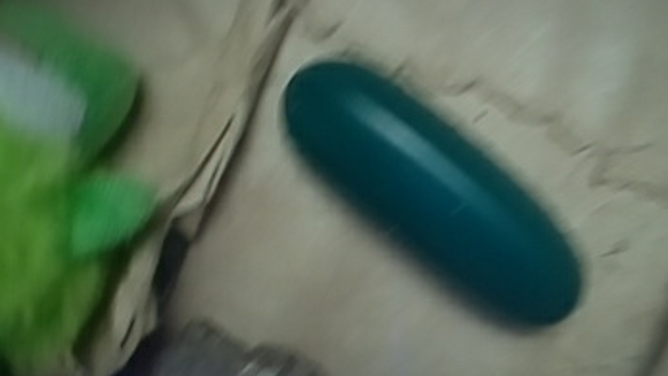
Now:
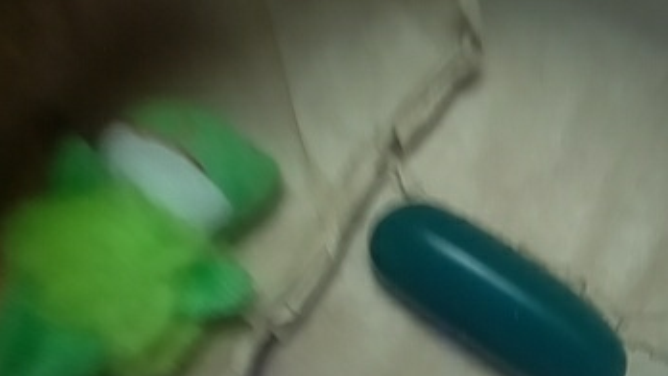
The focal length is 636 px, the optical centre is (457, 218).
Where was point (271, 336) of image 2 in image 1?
[175, 232]
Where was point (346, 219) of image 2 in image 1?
[249, 79]
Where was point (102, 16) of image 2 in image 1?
out of view
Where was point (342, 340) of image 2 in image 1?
[269, 229]
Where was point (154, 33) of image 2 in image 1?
out of view
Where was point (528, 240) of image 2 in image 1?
[480, 75]
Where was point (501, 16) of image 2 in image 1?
out of view
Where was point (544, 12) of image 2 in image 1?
out of view
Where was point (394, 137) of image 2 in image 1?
out of view
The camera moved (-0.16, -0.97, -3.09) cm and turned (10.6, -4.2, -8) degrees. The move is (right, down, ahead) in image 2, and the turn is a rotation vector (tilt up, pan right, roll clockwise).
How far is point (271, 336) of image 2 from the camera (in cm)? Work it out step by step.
In image 1: (175, 232)
Lens distortion: small
Corrected for the turn = (175, 232) rotated by (-10.6, 4.2, 8) degrees = (218, 313)
Shift in x = 218 - 271 = -53 px
Pixels from centre = 218 - 457 = -239 px
Depth = (focal length × move right - pixels from centre × move ahead) / shift = (636 × (-0.16) - (-239) × (-3.09)) / (-53) = (-101.76 - 738.51) / (-53) = -840.27 / (-53) = 15.9 cm
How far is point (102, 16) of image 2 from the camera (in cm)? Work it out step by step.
In image 1: out of view, so can't triangulate
Depth by eye ≈ 16.8 cm
